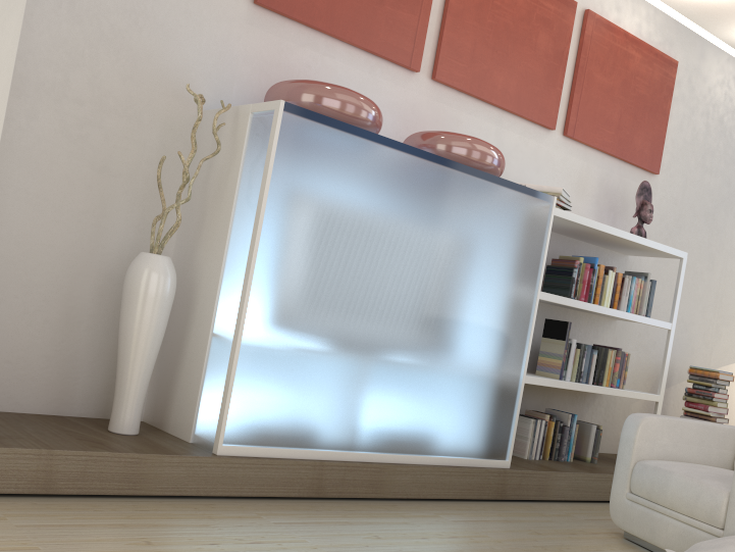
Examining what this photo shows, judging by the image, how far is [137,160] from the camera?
3.93m

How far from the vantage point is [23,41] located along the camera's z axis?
11.9 ft

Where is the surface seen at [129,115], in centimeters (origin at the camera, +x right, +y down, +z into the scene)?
(-100, -67, 390)

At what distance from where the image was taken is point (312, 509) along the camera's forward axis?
11.7 feet

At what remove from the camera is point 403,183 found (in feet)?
13.0

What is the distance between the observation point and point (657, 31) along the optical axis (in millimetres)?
6069

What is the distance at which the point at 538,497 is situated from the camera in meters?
4.61

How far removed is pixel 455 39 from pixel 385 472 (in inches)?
94.0

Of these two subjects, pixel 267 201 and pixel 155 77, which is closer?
pixel 267 201

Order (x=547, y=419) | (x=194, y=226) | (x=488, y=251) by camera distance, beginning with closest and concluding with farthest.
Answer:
(x=194, y=226) → (x=488, y=251) → (x=547, y=419)

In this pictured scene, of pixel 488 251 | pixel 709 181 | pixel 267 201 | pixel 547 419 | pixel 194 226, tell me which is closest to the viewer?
pixel 267 201

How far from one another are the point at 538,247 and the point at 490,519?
1.38 metres

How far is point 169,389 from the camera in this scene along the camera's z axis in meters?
3.87

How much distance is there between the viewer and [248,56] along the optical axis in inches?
166

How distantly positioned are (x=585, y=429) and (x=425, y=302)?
1.86 meters

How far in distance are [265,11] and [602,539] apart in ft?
9.34

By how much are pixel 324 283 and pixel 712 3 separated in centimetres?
378

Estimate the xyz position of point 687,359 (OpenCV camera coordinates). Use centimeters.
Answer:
(238, 62, 659)

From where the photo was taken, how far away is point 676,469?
378 cm

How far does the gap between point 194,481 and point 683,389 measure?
4380mm

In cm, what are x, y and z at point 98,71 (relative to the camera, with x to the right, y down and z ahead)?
(-110, -83, 381)

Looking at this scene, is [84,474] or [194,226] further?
[194,226]

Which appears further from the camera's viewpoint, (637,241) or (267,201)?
(637,241)
